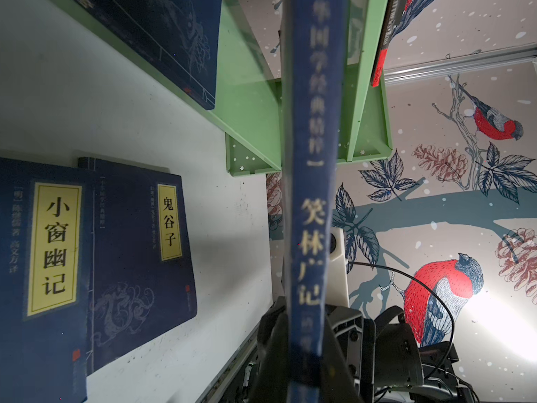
Judging by the image, how wide do you think the navy book located at 143,284 is? [centimetres] 11.5
Compute the depth of the yellow label located at 57,200 in camera coordinates. [centimetres] 19.1
